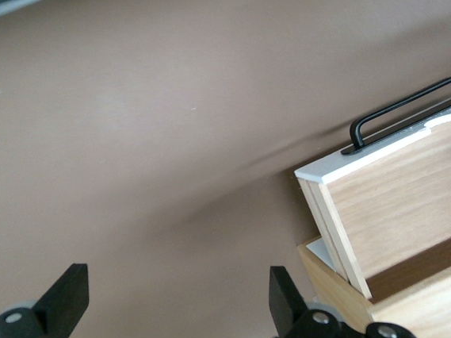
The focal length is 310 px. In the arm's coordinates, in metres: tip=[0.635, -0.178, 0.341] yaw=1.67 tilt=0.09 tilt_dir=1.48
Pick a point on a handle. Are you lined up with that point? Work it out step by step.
Handle: pixel (358, 143)
Where the gripper would land: (175, 170)
Error right in the image ≈ 0.278 m
Error up in the image ≈ 0.044 m
Image right, in the arm's axes = (cos(yaw), sin(yaw)) = (cos(1.67), sin(1.67)) = (-0.099, 0.995)
Image up, in the arm's axes = (-sin(yaw), cos(yaw)) = (-0.995, -0.099)
Move = error right * image right + error up * image up = 0.278 * (-0.099, 0.995) + 0.044 * (-0.995, -0.099) = (-0.071, 0.272) m
New position = tip + move = (0.635, -0.178) + (-0.071, 0.272) = (0.564, 0.094) m
Distance to move = sqrt((-0.071)^2 + 0.272^2) = 0.281 m
Lined up (within 0.02 m)? 0.281 >= 0.02, so no
